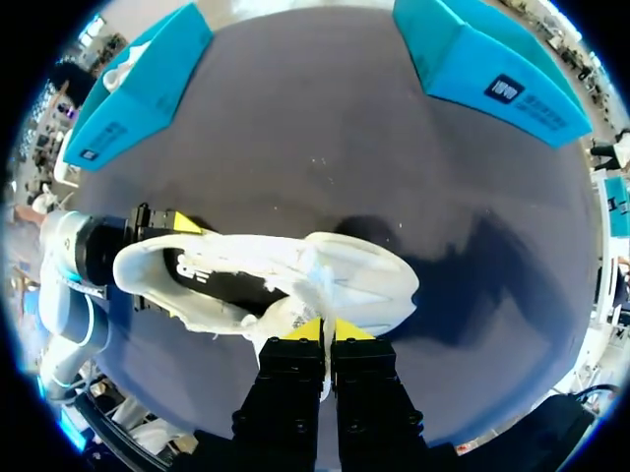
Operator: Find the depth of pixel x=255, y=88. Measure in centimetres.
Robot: I'd estimate 23 cm.
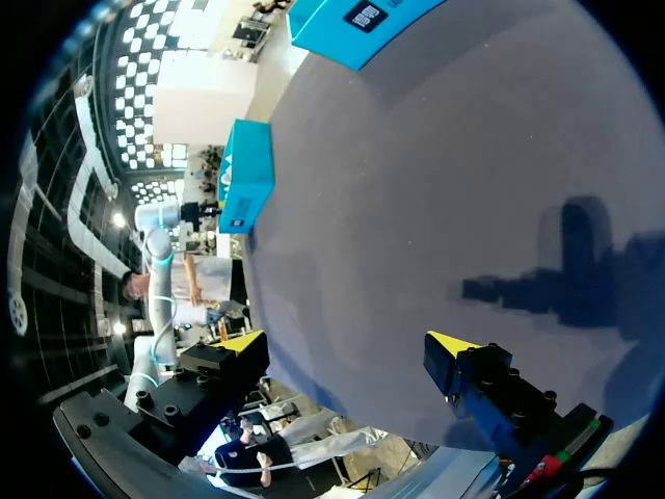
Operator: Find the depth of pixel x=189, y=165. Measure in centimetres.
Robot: I'd estimate 522 cm.
